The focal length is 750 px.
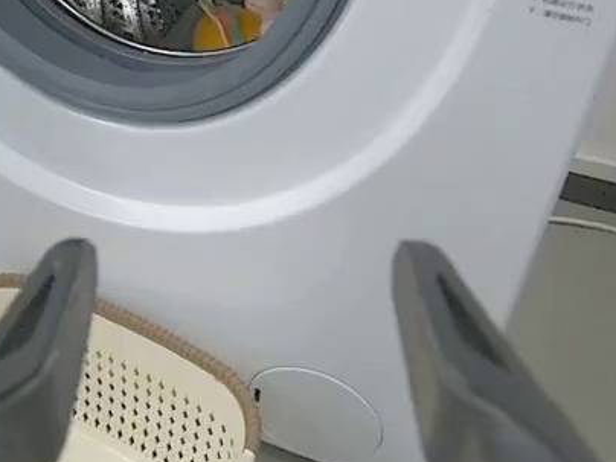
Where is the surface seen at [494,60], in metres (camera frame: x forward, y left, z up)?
(0.397, -0.096, 0.088)

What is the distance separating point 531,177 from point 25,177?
0.374m

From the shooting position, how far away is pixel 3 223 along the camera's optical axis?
603 mm

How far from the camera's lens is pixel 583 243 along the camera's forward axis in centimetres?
98.3

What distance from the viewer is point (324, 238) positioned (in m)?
0.503

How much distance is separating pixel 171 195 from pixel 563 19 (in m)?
0.291

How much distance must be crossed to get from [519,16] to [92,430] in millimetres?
503

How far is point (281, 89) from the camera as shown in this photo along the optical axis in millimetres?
472

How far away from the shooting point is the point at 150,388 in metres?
0.617

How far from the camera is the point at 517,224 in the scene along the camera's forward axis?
0.451 m

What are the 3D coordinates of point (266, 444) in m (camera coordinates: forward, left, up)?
(0.697, 0.040, -0.198)

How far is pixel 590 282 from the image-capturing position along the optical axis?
36.54 inches

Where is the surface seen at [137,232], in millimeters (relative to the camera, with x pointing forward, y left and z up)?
(557, 129, -1)

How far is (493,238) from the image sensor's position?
1.514ft

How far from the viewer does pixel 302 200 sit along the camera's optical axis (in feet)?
1.632

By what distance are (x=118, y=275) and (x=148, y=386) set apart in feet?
0.329
